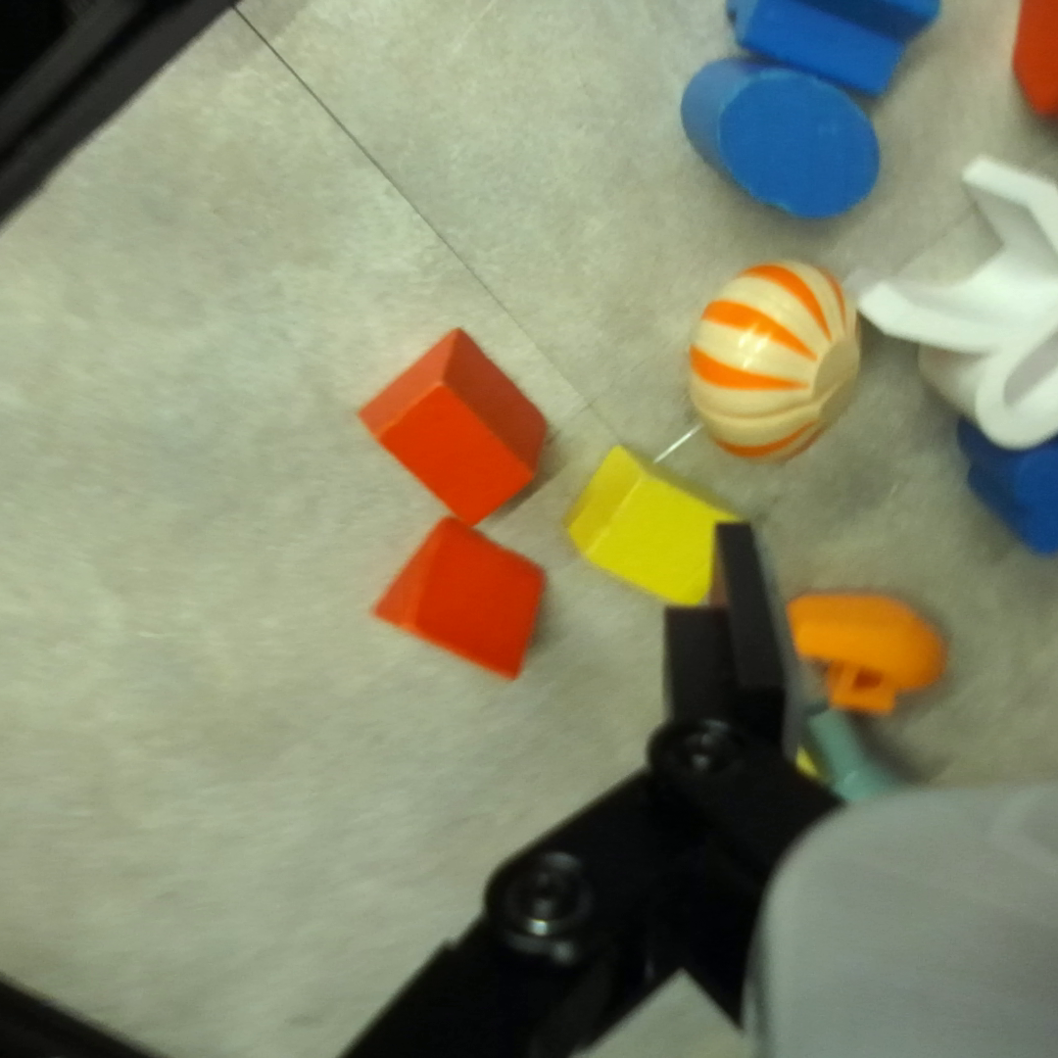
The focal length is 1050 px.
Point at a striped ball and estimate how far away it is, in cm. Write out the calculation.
Pixel: (772, 362)
Opposite edges: (772, 461), (777, 262)
Size in pixels = √((777 − 772)² + (461 − 262)²) = 199 px
Actual size ≈ 5.4 cm
Distance from the camera = focal length × actual size / size in pixels = 1050 × 5.4 / 199 = 28.5 cm
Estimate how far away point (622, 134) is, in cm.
28.7
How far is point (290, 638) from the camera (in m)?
0.34
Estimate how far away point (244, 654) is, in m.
0.34
